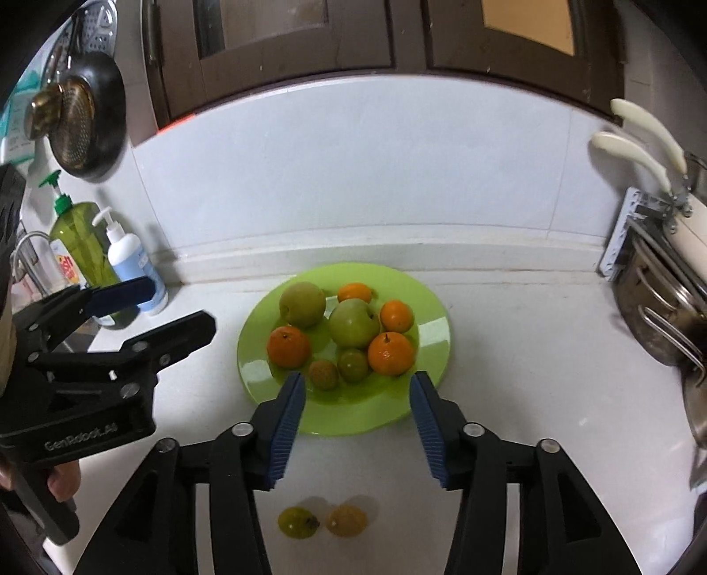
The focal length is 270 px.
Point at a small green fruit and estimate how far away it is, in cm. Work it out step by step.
Position in the image: (352, 364)
Opposite edges: (349, 349), (356, 383)
Apparent size = sqrt((356 - 349)^2 + (383 - 349)^2) = 35 px
Physical size: about 3.1 cm
Distance from the camera = focal length * physical size / apparent size = 270 * 3.1 / 35 = 23.9 cm
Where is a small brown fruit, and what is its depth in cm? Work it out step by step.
Position in the image: (323, 374)
Opposite edges: (321, 359), (326, 390)
Apparent size = sqrt((326 - 321)^2 + (390 - 359)^2) = 31 px
Physical size: about 2.8 cm
Distance from the camera = focal length * physical size / apparent size = 270 * 2.8 / 31 = 24.4 cm
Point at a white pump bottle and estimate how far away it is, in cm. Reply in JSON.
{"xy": [133, 261], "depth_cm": 28.9}
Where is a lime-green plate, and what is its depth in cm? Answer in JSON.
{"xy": [383, 402], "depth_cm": 22.1}
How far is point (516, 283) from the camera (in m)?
0.331
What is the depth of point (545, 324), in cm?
27.6
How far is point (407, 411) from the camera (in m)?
0.206
